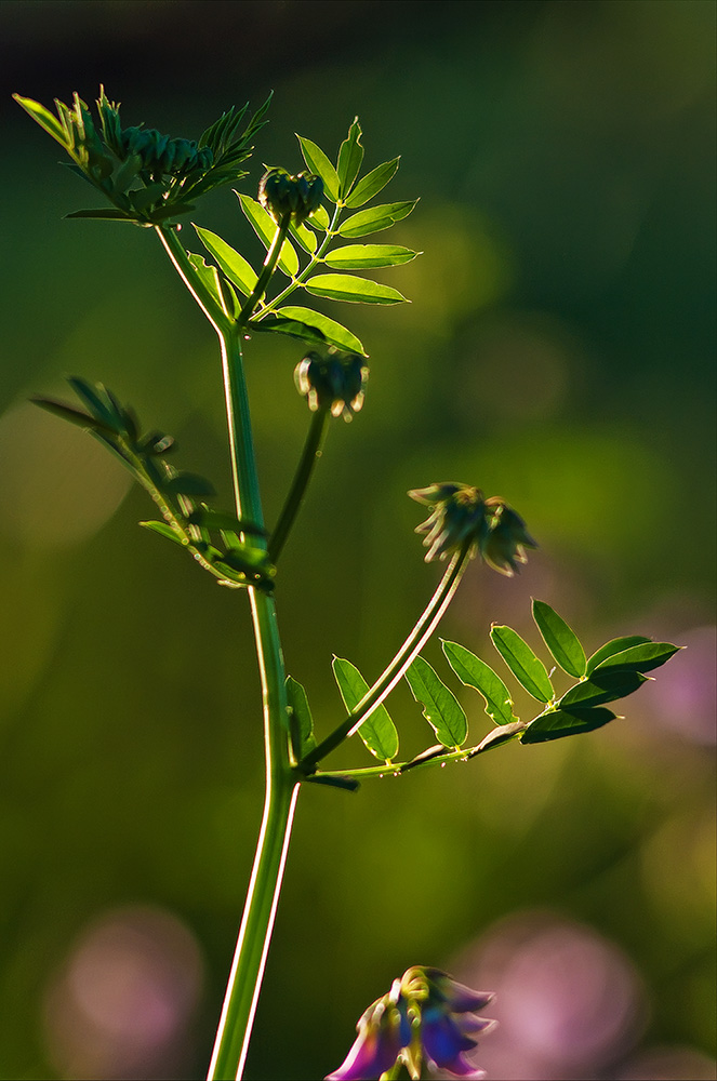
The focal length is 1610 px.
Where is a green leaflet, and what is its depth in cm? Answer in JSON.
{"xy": [308, 328], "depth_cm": 19.5}
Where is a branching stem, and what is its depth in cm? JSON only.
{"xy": [397, 662], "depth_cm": 17.2}
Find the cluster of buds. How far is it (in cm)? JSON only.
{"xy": [473, 526], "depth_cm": 17.4}
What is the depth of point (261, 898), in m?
0.166
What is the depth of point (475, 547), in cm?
17.5
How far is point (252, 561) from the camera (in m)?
0.166
